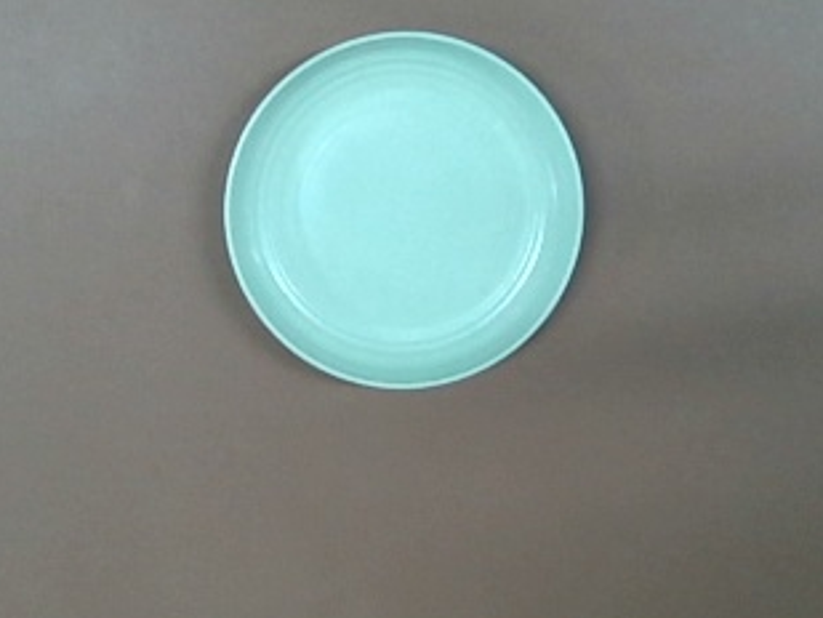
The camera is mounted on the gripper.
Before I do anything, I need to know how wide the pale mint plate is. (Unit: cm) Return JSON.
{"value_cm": 20.0}
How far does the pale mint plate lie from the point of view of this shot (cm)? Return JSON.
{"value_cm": 59.3}
